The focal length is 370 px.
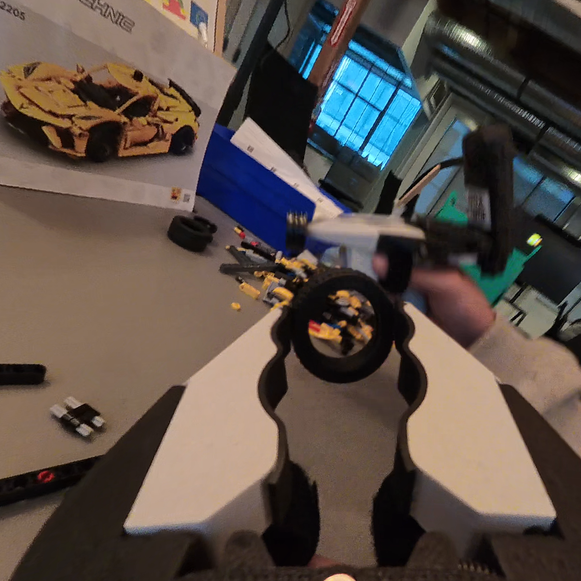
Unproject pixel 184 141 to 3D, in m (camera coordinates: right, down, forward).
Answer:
(-0.125, -0.180, 0.527)

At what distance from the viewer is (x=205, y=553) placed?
0.196ft

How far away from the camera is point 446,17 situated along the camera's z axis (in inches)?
192.37

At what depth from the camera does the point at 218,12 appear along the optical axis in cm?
56.2

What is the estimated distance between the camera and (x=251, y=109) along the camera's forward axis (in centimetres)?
145.7

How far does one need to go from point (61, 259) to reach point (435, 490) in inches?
13.27

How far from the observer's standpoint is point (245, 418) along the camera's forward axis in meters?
0.082

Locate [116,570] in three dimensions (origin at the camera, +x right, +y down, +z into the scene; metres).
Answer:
(-0.026, 0.043, 0.055)

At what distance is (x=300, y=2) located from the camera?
17.842 ft

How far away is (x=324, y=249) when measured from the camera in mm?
660

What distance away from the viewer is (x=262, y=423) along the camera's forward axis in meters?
0.080

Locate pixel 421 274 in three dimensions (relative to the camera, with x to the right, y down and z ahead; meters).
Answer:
(0.113, -0.011, 0.305)

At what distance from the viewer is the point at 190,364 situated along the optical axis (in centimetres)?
28.4
